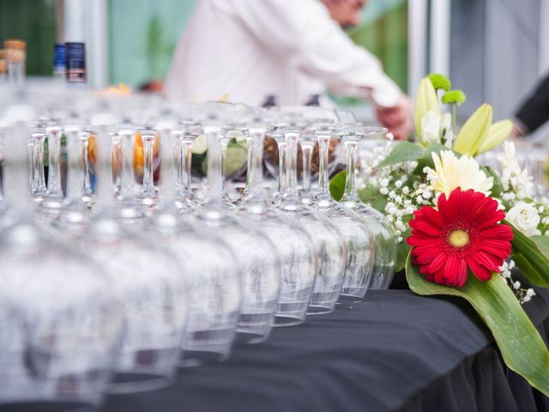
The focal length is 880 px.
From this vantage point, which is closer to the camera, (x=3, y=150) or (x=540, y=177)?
(x=3, y=150)

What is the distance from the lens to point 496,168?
2.11 meters

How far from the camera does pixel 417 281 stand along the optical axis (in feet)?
3.85

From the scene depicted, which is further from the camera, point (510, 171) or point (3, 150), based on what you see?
point (510, 171)

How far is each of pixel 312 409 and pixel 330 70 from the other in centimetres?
233

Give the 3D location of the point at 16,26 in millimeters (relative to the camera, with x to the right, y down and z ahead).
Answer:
(-1115, -778, 3793)

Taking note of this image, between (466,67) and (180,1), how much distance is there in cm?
281

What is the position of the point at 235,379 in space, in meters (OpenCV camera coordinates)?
(-0.03, 0.14, 0.71)

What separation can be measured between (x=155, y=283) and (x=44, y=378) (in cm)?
11

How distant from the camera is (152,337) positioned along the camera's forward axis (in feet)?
2.31

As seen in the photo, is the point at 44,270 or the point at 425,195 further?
the point at 425,195

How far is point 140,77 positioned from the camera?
4574mm

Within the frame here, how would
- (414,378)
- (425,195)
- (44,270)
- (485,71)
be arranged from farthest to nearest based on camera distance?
(485,71) → (425,195) → (414,378) → (44,270)

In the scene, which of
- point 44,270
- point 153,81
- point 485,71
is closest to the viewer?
point 44,270

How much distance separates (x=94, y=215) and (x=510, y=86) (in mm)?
7223

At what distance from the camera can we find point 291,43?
2885 millimetres

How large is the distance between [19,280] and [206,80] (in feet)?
7.91

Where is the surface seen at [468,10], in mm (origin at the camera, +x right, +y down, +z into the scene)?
(1461, -1467, 6590)

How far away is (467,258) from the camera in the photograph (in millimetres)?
1169

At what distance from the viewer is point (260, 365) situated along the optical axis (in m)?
0.77

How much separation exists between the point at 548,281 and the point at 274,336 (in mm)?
597

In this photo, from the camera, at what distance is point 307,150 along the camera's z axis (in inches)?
40.0

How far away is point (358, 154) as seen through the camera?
159 cm
